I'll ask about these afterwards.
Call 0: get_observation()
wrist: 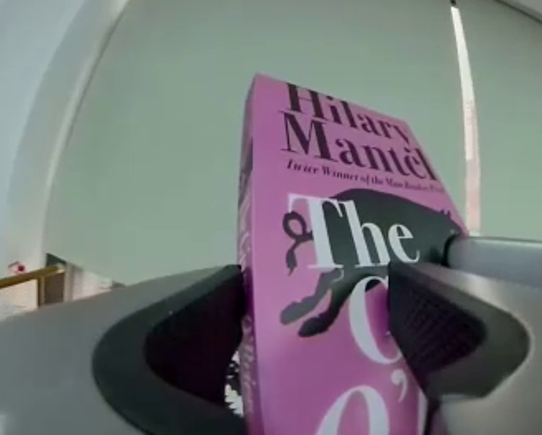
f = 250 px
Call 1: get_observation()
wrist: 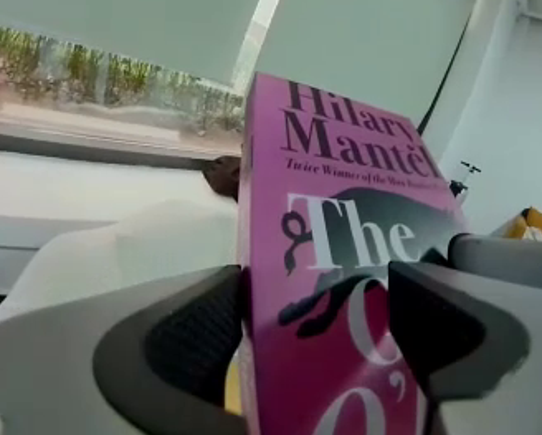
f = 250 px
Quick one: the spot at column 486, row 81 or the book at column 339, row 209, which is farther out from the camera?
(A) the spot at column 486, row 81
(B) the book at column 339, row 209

A

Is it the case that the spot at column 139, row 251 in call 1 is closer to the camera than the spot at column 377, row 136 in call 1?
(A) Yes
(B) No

B

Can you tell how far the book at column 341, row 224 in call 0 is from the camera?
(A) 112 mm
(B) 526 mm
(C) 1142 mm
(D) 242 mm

A

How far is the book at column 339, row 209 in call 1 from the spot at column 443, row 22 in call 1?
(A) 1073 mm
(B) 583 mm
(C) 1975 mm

C

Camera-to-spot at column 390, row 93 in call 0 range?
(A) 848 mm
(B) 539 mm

A

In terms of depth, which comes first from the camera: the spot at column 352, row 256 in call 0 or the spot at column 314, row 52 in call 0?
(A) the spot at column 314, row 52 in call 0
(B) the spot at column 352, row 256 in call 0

B

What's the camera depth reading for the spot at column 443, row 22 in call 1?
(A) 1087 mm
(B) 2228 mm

A

